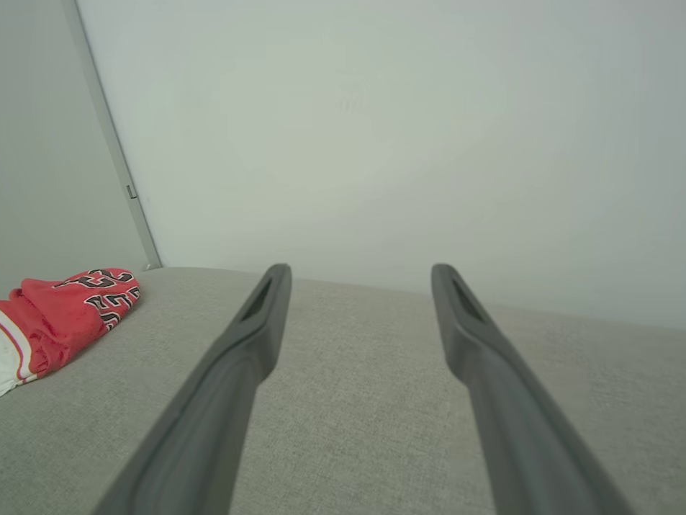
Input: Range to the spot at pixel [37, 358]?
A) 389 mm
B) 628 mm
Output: A)
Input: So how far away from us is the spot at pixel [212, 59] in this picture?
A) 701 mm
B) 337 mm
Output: A)
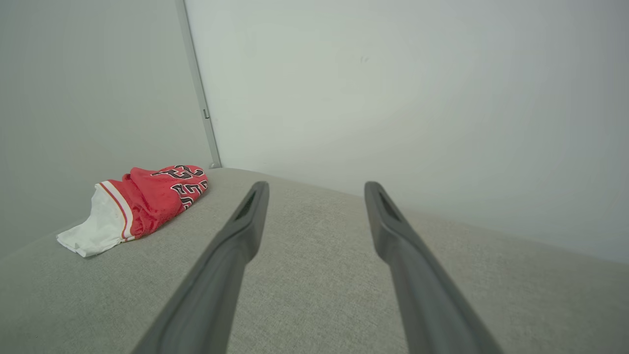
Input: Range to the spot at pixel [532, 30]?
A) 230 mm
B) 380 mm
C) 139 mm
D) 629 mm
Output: B)
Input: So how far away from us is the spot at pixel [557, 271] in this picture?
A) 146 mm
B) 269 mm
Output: B)
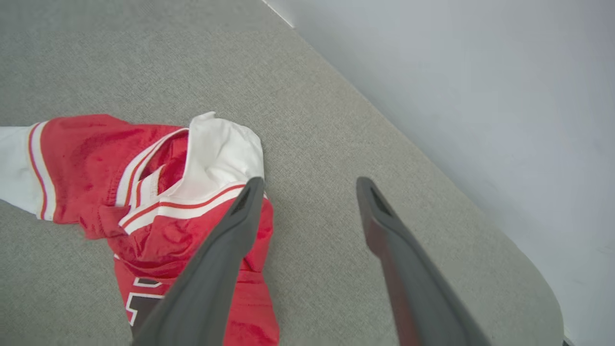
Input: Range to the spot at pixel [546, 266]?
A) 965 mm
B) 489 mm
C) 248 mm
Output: B)
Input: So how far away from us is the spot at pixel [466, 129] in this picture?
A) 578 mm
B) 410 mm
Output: B)
